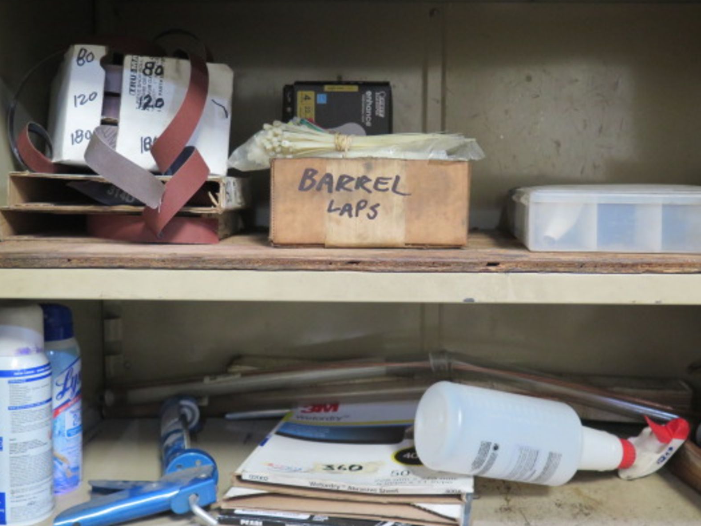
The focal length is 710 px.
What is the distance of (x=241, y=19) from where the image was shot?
1.10 m

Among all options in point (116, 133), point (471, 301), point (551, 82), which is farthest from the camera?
point (551, 82)

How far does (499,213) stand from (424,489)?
0.48 m

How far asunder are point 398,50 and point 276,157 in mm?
414

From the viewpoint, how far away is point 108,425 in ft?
3.60

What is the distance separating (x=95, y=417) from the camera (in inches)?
43.4

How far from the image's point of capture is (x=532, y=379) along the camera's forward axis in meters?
1.05

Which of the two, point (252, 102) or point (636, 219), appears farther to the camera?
point (252, 102)

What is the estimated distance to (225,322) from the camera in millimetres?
1153

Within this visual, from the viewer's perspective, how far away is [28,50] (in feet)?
2.98

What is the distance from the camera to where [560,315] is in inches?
44.5

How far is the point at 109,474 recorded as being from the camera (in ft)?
3.04

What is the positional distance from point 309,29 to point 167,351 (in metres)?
0.57

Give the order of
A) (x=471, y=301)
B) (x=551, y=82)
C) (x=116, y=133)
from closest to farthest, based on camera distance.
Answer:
(x=471, y=301) → (x=116, y=133) → (x=551, y=82)

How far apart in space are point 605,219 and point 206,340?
67cm

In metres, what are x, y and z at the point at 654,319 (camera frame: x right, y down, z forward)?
(0.48, 0.09, 1.12)

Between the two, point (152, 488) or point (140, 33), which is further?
point (140, 33)

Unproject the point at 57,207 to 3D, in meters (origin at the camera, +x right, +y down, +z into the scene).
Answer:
(-0.34, -0.06, 0.81)

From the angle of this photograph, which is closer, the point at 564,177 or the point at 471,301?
the point at 471,301

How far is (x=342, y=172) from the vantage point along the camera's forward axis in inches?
30.3

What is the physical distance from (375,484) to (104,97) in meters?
0.57

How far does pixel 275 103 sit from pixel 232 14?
6.0 inches

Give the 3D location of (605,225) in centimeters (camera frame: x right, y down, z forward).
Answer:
(28, -4, 76)
